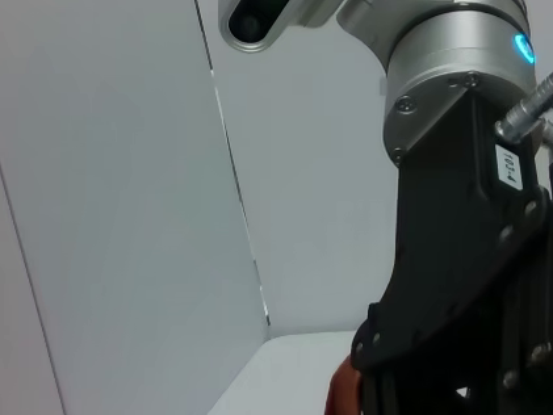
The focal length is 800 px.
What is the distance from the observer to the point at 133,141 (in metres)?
0.742

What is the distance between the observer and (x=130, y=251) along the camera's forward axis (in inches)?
28.24

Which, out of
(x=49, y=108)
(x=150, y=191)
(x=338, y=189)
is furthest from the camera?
(x=338, y=189)

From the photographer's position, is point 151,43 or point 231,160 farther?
point 231,160

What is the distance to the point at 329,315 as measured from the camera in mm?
942

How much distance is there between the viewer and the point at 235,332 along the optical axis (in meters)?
0.894

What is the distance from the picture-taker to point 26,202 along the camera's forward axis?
59.2cm

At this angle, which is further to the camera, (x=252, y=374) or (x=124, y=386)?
(x=252, y=374)

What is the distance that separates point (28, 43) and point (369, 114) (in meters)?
0.385

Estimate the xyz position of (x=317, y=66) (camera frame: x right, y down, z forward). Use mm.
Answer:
(44, -153, 865)

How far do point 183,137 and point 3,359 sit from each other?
348 mm

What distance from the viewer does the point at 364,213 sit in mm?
894

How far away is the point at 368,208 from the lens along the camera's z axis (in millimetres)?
891

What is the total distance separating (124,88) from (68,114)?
0.311ft

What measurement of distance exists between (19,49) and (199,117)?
0.961 feet

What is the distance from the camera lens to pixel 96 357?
2.131 ft

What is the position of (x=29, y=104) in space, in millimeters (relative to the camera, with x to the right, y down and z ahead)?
(-191, -80, 609)

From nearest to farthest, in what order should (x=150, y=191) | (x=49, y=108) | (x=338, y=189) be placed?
(x=49, y=108) < (x=150, y=191) < (x=338, y=189)

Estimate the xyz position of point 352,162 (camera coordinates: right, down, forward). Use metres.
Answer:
(0.083, -0.050, 0.882)

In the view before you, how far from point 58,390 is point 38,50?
26.7cm

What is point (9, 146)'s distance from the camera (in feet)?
1.909

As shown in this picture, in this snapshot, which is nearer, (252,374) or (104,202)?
(104,202)

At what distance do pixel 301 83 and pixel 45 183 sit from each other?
1.160 feet
